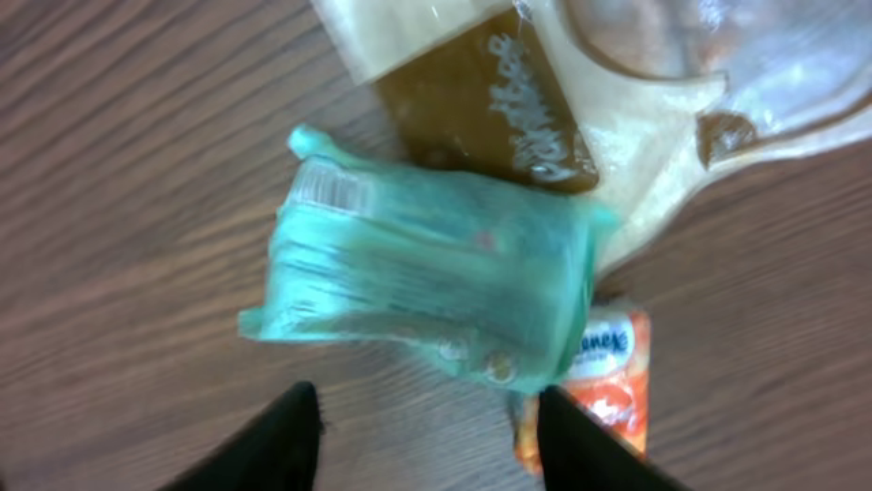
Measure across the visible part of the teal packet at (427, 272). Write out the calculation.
Real size: about 6.5 cm
Edges: (409, 344), (453, 172)
Size in pixels = sqrt((453 - 409)^2 + (344 - 172)^2) = 178 px
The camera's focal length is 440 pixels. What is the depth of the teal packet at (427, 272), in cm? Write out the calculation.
Depth = focal length * real size / size in pixels = 440 * 6.5 / 178 = 16.1 cm
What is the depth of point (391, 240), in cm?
15.9
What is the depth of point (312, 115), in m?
0.18
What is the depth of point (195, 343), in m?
0.21
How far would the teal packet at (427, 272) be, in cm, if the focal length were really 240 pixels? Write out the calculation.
Depth = focal length * real size / size in pixels = 240 * 6.5 / 178 = 8.8 cm
